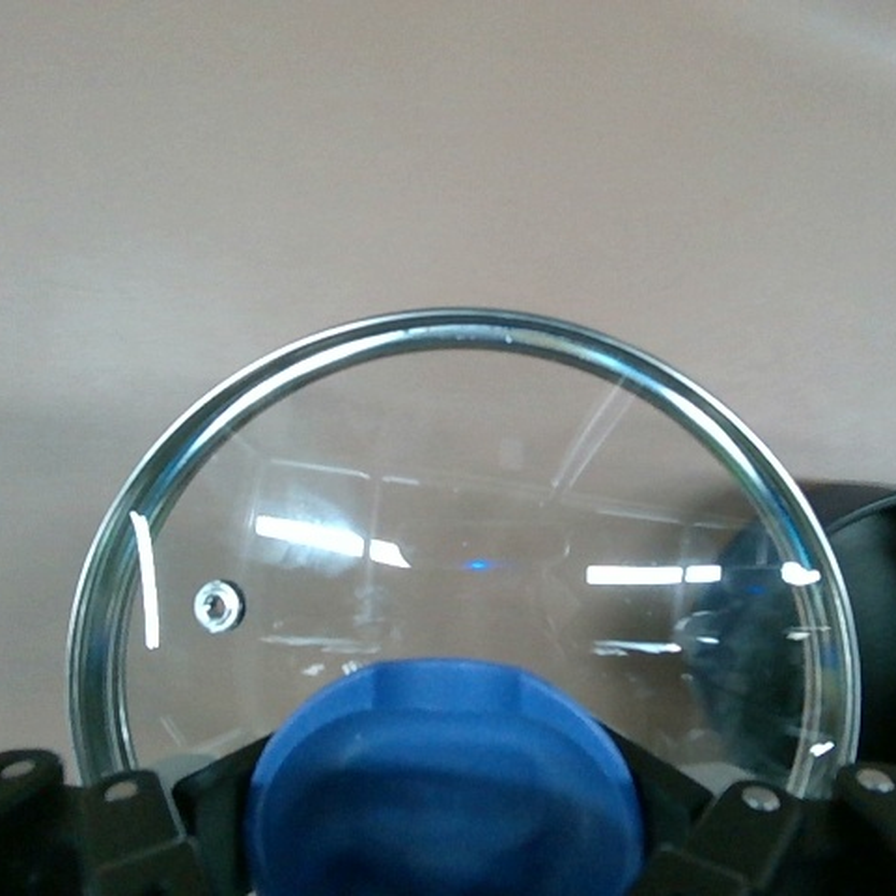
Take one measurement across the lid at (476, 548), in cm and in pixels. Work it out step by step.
Real size ≈ 17.5 cm
Opposite edges: (96, 541), (831, 556)
Size in pixels = sqrt((831 - 96)^2 + (556 - 541)^2) = 735 px
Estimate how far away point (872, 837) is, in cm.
9.4
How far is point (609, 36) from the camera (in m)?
0.35
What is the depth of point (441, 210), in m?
0.35
